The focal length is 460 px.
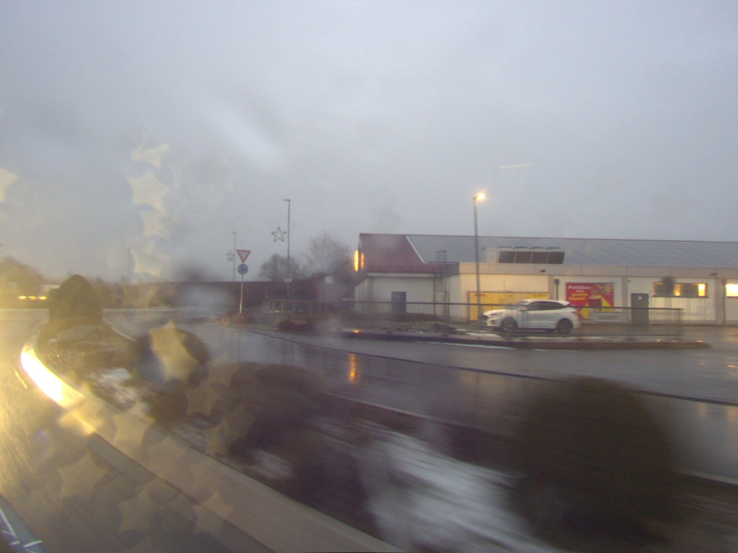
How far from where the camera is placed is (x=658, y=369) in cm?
961

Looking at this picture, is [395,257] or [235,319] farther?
[395,257]

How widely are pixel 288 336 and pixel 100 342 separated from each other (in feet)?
22.2

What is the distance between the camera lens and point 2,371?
332 inches

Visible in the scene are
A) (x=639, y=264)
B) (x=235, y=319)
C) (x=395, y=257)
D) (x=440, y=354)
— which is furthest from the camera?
(x=395, y=257)

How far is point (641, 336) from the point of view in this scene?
47.0 feet

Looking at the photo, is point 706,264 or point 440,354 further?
point 706,264

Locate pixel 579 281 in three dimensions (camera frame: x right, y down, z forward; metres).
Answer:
(14.54, 0.32, 32.18)

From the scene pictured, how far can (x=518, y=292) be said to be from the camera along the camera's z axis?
104 ft

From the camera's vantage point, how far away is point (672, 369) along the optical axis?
31.7ft

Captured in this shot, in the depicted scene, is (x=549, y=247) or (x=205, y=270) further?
(x=549, y=247)

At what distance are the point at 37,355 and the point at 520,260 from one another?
97.9 ft

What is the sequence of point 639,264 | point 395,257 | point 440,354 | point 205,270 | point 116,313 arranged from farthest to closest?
point 395,257, point 639,264, point 116,313, point 205,270, point 440,354

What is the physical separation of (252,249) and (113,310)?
12818 millimetres

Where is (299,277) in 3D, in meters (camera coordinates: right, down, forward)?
(-5.28, 0.04, 34.90)

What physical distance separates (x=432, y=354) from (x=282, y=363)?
2400 cm

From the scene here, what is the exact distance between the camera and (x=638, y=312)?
1441cm

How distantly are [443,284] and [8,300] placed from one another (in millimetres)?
32037

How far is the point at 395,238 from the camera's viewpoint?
4920 cm

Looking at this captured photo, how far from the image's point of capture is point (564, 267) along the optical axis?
1264 inches

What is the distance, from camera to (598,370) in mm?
14227

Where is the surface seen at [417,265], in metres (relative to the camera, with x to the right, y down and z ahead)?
(4.08, -0.88, 38.57)

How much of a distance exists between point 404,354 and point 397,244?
113 feet
